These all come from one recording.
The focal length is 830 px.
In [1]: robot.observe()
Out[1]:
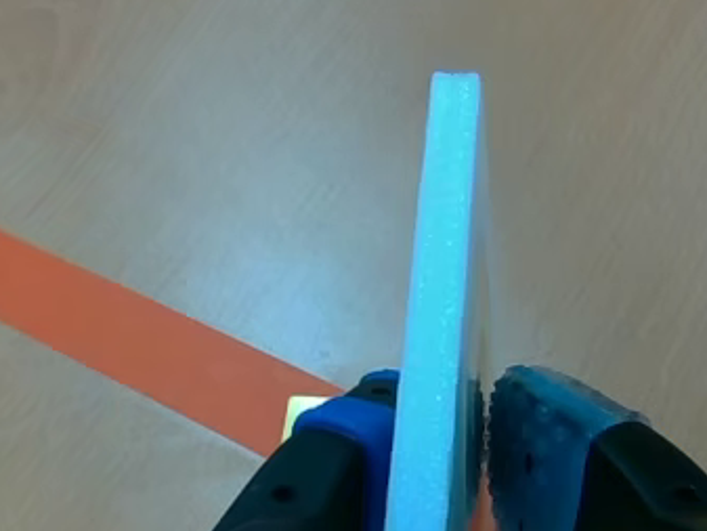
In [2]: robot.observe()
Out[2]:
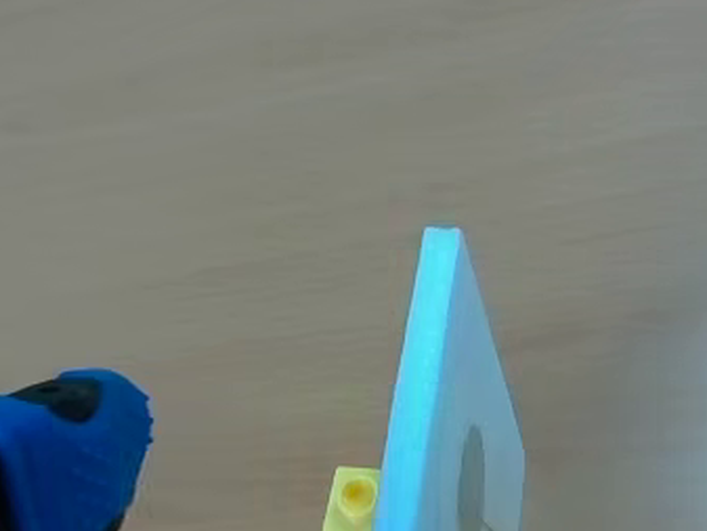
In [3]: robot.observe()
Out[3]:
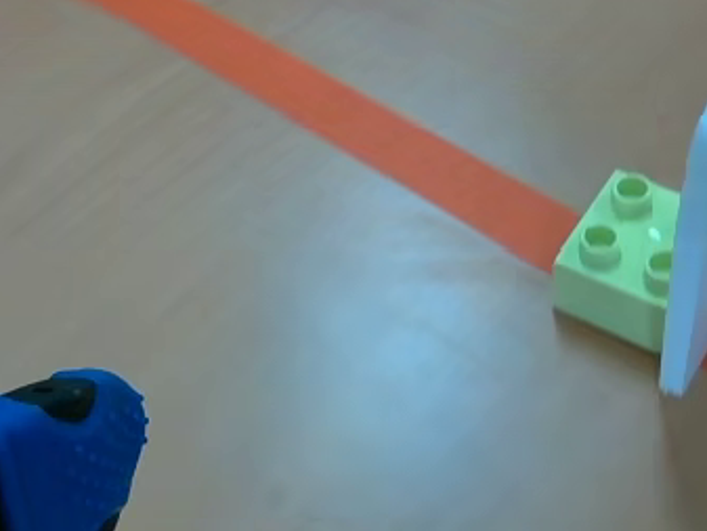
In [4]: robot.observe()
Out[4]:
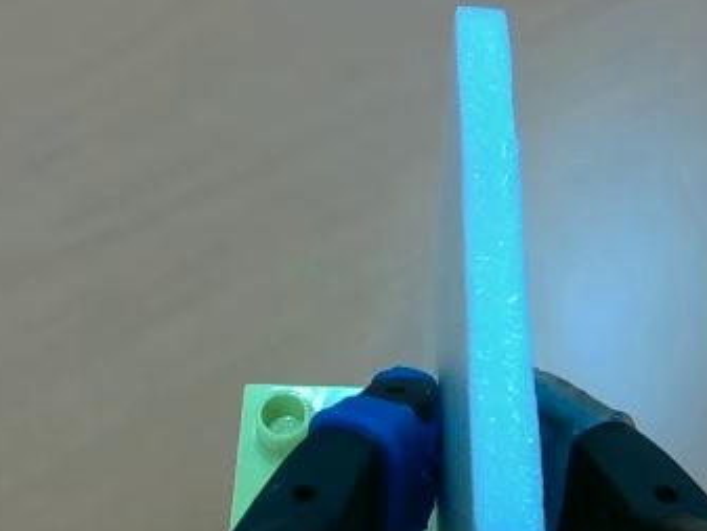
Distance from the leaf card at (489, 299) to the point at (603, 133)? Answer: 16.8 centimetres
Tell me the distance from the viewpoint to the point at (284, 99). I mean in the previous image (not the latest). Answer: 25.1 centimetres
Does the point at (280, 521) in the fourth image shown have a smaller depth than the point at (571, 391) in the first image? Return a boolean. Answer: True
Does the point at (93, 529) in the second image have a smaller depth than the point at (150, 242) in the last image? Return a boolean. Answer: True
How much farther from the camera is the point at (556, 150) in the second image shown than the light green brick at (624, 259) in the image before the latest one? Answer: 4.5 centimetres
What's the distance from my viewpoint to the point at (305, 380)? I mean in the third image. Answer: 19.6 centimetres
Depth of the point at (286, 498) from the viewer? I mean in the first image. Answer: 8.7 centimetres
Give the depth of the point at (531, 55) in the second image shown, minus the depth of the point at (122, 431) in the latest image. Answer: 3.6 centimetres
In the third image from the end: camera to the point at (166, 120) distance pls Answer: 27.3 centimetres
